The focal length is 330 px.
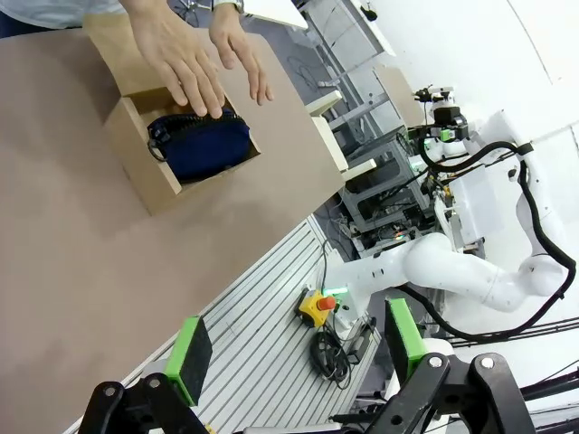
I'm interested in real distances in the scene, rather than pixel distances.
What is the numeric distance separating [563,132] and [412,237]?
2563 mm

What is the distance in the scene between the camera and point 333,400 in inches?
35.27

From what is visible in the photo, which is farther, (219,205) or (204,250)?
(219,205)

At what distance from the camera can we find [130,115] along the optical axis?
0.44m

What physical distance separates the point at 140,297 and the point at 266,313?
418mm

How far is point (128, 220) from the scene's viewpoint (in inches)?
18.85

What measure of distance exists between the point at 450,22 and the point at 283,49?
2016mm

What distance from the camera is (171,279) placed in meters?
0.51

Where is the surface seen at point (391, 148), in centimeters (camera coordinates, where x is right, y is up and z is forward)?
(76.1, 54.9, 235.0)

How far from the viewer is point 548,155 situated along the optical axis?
3.04 metres

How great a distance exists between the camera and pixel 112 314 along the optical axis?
0.41m

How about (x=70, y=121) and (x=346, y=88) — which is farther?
(x=346, y=88)

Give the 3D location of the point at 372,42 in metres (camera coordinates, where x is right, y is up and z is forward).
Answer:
(0.923, 2.014, 3.225)

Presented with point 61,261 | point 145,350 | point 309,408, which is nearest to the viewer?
point 61,261

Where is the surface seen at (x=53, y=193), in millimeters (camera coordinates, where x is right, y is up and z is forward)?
(-343, 42, 390)

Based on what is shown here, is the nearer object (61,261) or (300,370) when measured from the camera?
(61,261)

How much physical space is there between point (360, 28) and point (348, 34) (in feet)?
0.59

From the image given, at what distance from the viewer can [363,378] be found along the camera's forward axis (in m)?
1.03

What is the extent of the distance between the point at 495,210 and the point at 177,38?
2517 mm

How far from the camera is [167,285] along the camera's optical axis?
49.7cm

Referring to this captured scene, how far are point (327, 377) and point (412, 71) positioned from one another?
372.6cm

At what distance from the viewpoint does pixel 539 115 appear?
297.9 centimetres

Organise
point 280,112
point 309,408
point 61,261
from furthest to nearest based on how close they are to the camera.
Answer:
1. point 280,112
2. point 309,408
3. point 61,261
